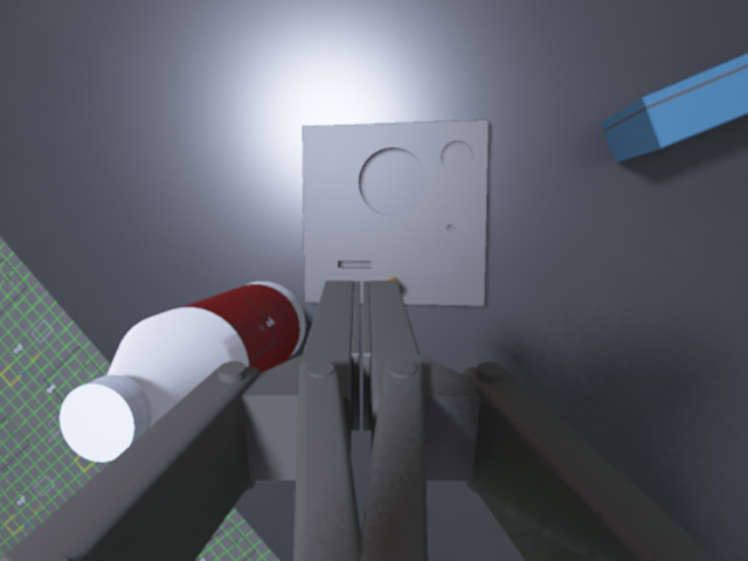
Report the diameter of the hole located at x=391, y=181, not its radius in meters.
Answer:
0.045
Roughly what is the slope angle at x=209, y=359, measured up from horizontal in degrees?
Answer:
65
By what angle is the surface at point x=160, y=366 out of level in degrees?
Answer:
65
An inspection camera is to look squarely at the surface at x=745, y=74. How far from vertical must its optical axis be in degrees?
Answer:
0
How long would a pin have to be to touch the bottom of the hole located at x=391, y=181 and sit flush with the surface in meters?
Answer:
0.006
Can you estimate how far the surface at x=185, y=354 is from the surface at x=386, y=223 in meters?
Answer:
0.172
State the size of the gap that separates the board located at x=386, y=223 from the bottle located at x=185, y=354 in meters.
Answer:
0.006
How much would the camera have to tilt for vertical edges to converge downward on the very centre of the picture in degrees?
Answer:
10
